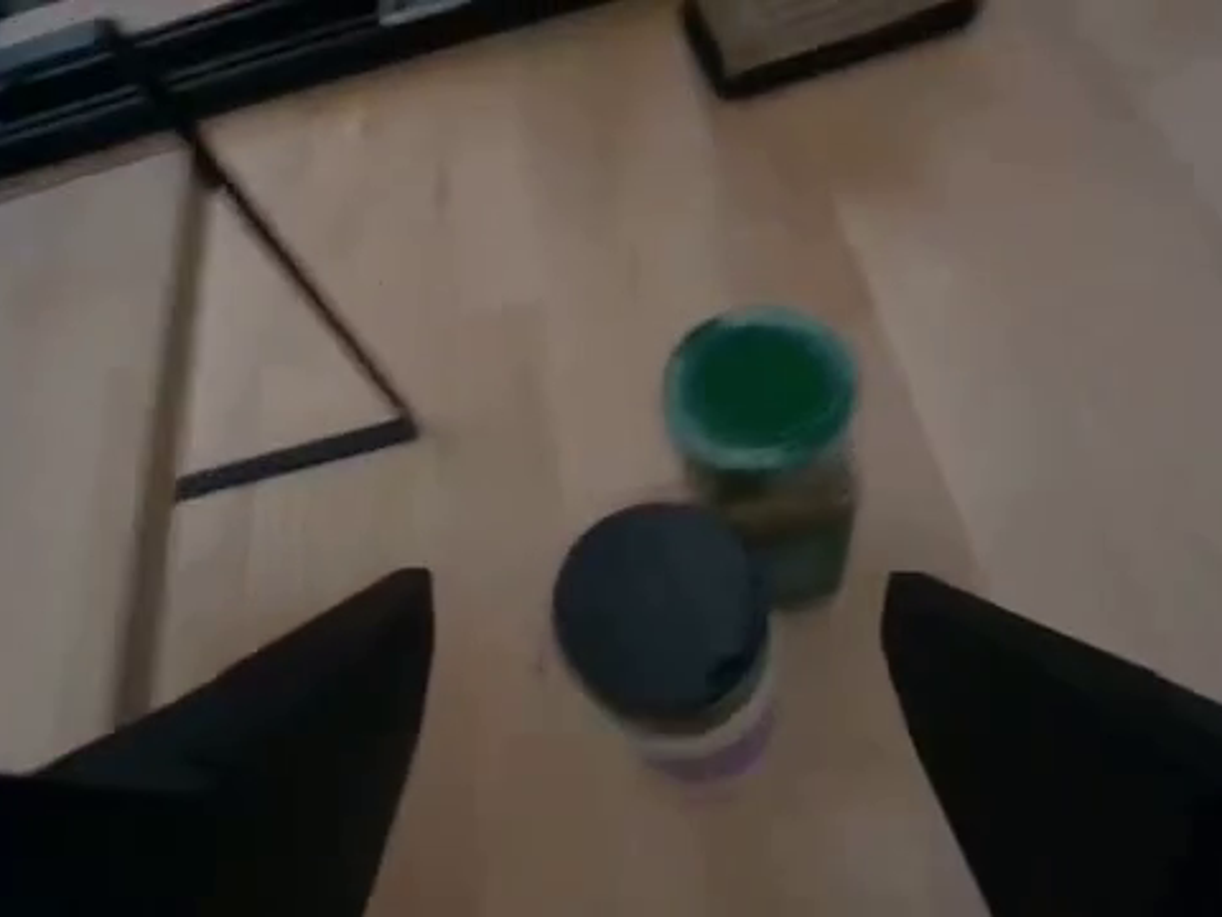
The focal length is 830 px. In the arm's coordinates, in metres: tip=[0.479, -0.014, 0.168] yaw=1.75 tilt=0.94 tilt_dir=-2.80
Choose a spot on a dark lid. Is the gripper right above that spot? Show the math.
Dark lid: pixel (660, 597)
Spot straight below the gripper: (744, 821)
Gap right in the image ≈ -0.008 m
Gap up in the image ≈ 0.026 m
Image right, in the arm's axes = (cos(yaw), sin(yaw)) = (cos(1.75), sin(1.75)) = (-0.178, 0.984)
Image up, in the arm's axes = (-sin(yaw), cos(yaw)) = (-0.984, -0.178)
Move = gap right × image right + gap up × image up = -0.008 × (-0.178, 0.984) + 0.026 × (-0.984, -0.178) = (-0.024, -0.013) m
Goal = tip + move = (0.479, -0.014) + (-0.024, -0.013) = (0.455, -0.027) m
Distance to move = √((-0.024)² + (-0.013)²) = 0.027 m
Lined up (within 0.02 m)? 0.027 ≥ 0.02, so no
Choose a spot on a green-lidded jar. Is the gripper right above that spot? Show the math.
Green-lidded jar: pixel (762, 380)
Spot straight below the gripper: (744, 821)
Gap right in the image ≈ 0.019 m
Gap up in the image ≈ 0.077 m
Image right, in the arm's axes = (cos(yaw), sin(yaw)) = (cos(1.75), sin(1.75)) = (-0.178, 0.984)
Image up, in the arm's axes = (-sin(yaw), cos(yaw)) = (-0.984, -0.178)
Move = gap right × image right + gap up × image up = 0.019 × (-0.178, 0.984) + 0.077 × (-0.984, -0.178) = (-0.079, 0.005) m
Goal = tip + move = (0.479, -0.014) + (-0.079, 0.005) = (0.400, -0.009) m
Distance to move = √((-0.079)² + 0.005²) = 0.079 m
Lined up (within 0.02 m)? 0.079 ≥ 0.02, so no
